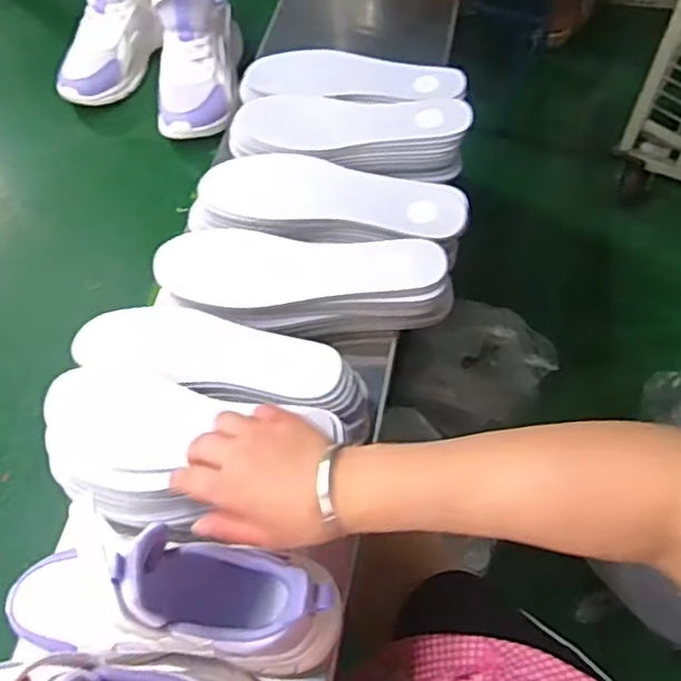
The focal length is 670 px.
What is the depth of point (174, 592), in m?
0.385
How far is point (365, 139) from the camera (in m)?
0.670
